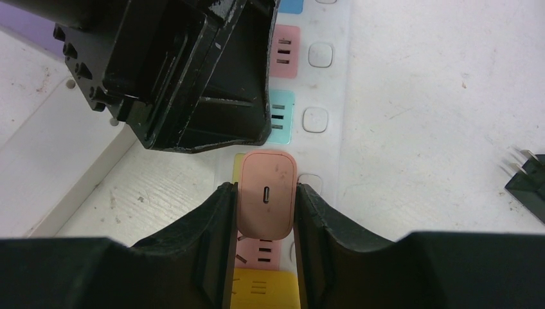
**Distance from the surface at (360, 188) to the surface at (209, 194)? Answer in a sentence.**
The surface at (209, 194) and the surface at (360, 188) are 11.2 centimeters apart.

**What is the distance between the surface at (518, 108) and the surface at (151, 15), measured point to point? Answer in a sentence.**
The distance separating the surface at (518, 108) and the surface at (151, 15) is roughly 25.9 centimeters.

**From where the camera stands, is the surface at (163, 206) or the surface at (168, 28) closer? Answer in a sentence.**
Of the surface at (163, 206) and the surface at (168, 28), the lower depth value goes to the surface at (168, 28).

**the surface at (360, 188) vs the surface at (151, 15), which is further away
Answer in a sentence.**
From the camera's viewpoint, the farther of the surface at (360, 188) and the surface at (151, 15) is the surface at (360, 188).

